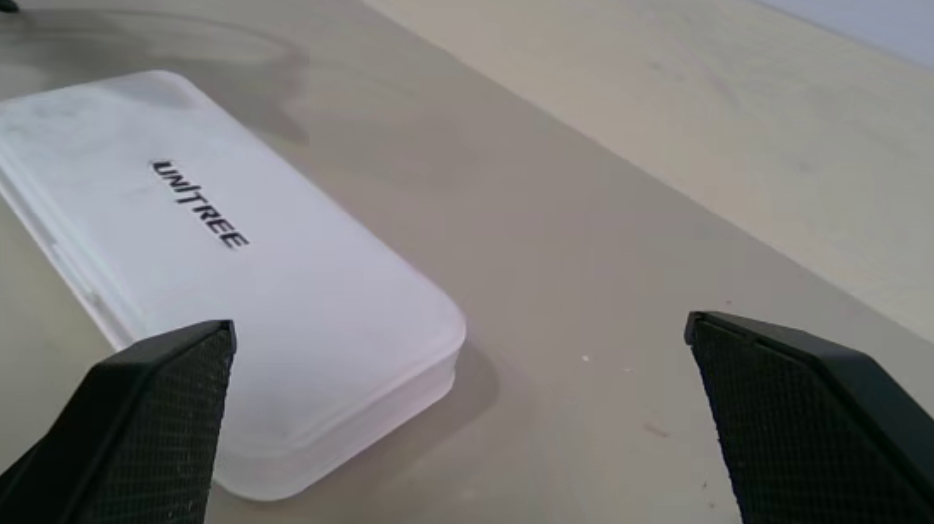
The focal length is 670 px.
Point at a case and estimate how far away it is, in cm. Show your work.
Location: (170, 218)
Edge pixels: (107, 336), (307, 182)
Size in the image = sqrt((307 - 107)^2 + (336 - 182)^2) = 252 px
Actual size ≈ 8.7 cm
Distance from the camera = focal length * actual size / size in the image = 670 * 8.7 / 252 = 23.1 cm
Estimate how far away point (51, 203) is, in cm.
22.1
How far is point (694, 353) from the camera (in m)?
0.10
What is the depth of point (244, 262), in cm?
21.2
